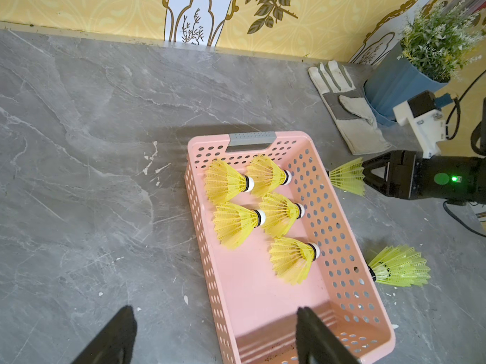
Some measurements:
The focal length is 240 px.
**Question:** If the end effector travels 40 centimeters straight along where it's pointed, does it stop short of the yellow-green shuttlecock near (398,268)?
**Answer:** No.

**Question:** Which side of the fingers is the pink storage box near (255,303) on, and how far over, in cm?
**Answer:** right by 6.3

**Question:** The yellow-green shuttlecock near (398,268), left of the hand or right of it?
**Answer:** right

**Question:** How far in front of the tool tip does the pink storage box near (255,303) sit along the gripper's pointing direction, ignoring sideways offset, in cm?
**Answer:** 16.7

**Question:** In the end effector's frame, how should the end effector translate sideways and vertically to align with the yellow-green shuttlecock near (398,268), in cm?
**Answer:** right by 30.1; down by 19.4

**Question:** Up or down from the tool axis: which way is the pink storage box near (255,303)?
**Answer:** down

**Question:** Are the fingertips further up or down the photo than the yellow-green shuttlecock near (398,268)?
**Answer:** Down.

